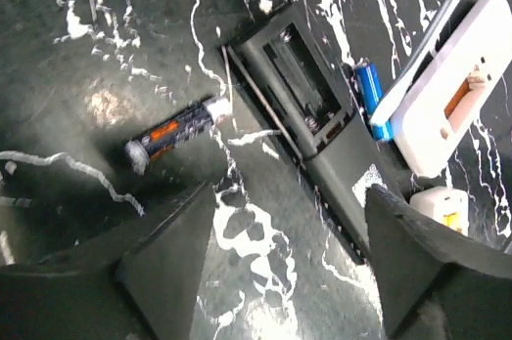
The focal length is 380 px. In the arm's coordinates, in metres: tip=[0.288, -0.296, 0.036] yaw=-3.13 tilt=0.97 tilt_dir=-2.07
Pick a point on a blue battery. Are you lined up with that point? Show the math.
Blue battery: pixel (365, 71)
Where the gripper would land if lowered straight down: (251, 182)
Gap right in the picture ~ 0.061 m
Gap up in the picture ~ 0.053 m
Picture right, in the arm's axes = (cos(yaw), sin(yaw)) = (cos(-3.13), sin(-3.13)) = (-1.000, -0.012)
Picture up, in the arm's axes = (-sin(yaw), cos(yaw)) = (0.012, -1.000)
Move = gap right * picture right + gap up * picture up = 0.061 * (-1.000, -0.012) + 0.053 * (0.012, -1.000) = (-0.060, -0.054) m
New position = tip + move = (0.288, -0.296) + (-0.060, -0.054) = (0.228, -0.350) m
Length of the move = sqrt((-0.060)**2 + (-0.054)**2) = 0.081 m
Lined up (within 0.02 m)? 0.081 >= 0.02, so no
